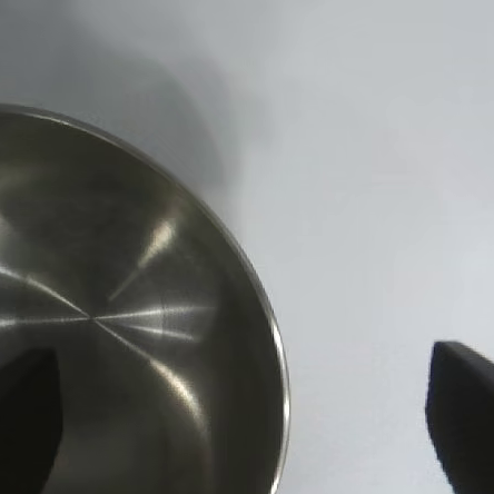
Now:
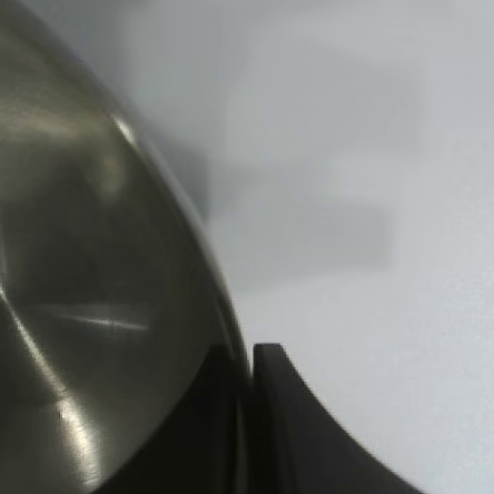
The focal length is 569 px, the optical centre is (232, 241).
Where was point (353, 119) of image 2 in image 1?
[326, 202]
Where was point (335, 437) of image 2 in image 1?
on the gripper
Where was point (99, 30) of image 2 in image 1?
[158, 128]
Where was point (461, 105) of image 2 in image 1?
[397, 199]
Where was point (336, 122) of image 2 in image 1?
[315, 203]
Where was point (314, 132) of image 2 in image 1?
[300, 209]
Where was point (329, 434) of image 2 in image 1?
on the gripper
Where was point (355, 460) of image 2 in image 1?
on the gripper
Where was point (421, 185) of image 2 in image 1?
[368, 249]
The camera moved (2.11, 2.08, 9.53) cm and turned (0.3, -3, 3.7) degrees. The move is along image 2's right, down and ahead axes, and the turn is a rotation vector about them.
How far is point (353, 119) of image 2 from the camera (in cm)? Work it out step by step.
Same point in image 1: (326, 202)
Lens distortion: small
Corrected for the turn = (326, 202) rotated by (-0.3, 3, -3.7) degrees = (354, 198)
Disparity in y = 198 - 119 = 79 px
Pixels from centre = 198 - 241 = -43 px
Depth = (focal length * move down - pixels from centre * move ahead) / disparity = (569 * 2.08 - (-43) * 9.53) / 79 = (1183.52 - (-409.79)) / 79 = 1593.31 / 79 = 20.2 cm
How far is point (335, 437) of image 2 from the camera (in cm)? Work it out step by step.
Same point in image 1: it moves with the camera, so can't triangulate
Depth by eye ~ 8.2 cm
